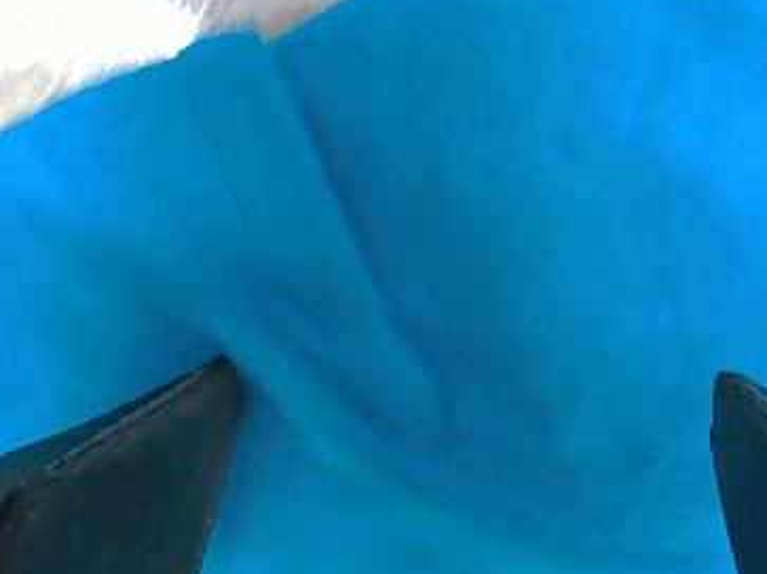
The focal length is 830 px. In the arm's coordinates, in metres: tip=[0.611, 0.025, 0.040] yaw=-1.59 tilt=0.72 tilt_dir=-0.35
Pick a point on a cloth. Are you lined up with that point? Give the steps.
Cloth: pixel (711, 104)
Going straight down, the gripper lands at: (454, 363)
Error right in the image ~ 0.051 m
Error up in the image ~ 0.051 m
Image right, in the arm's axes = (cos(yaw), sin(yaw)) = (cos(-1.59), sin(-1.59)) = (-0.019, -1.000)
Image up, in the arm's axes = (-sin(yaw), cos(yaw)) = (1.000, -0.019)
Move = error right * image right + error up * image up = 0.051 * (-0.019, -1.000) + 0.051 * (1.000, -0.019) = (0.050, -0.052) m
New position = tip + move = (0.611, 0.025) + (0.050, -0.052) = (0.661, -0.027) m
Distance to move = sqrt(0.050**2 + (-0.052)**2) = 0.072 m
Lined up (within 0.02 m)? 0.072 >= 0.02, so no
